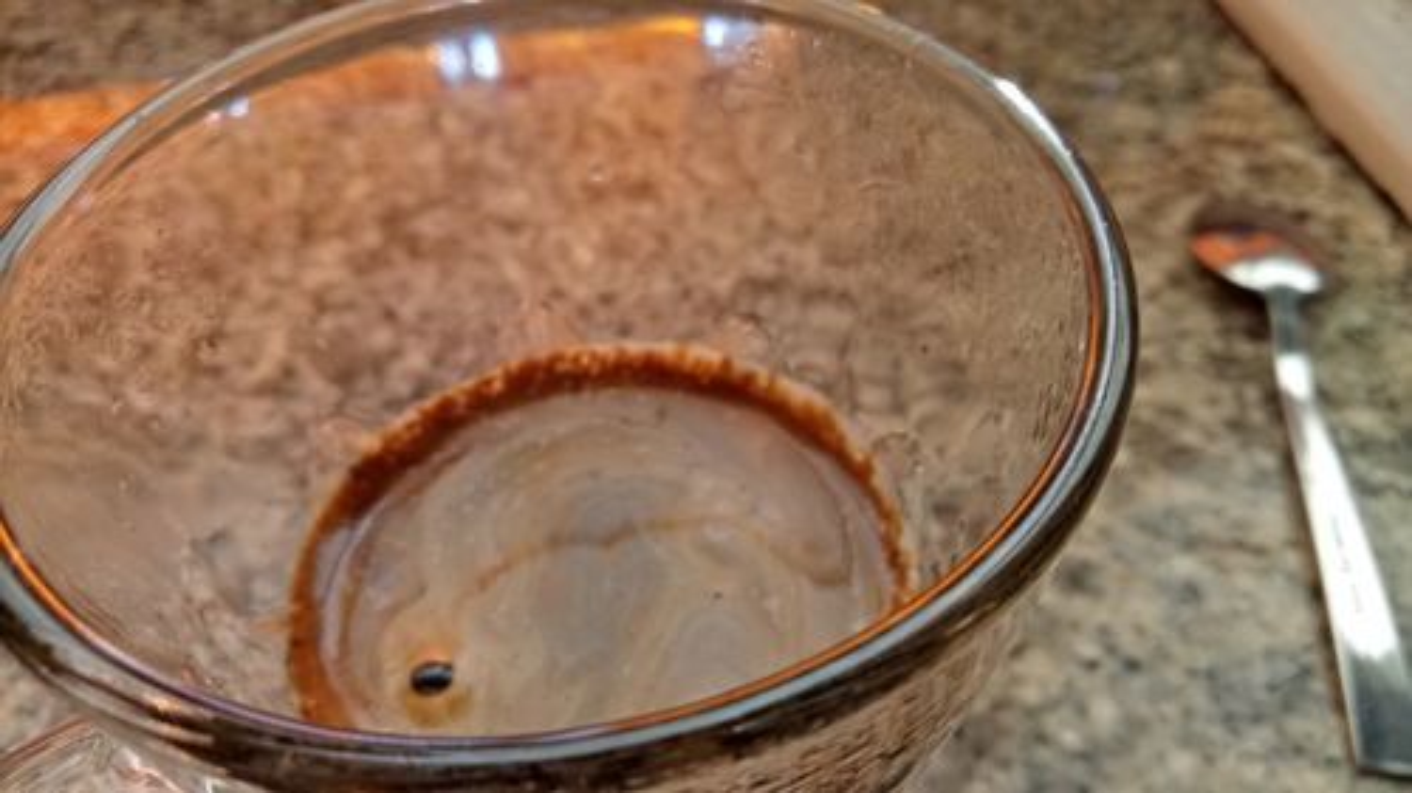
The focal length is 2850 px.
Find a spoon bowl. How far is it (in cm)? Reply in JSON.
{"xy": [1255, 249], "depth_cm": 59.1}
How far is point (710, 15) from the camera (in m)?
0.557
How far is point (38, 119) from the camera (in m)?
0.645
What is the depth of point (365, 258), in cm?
58.1
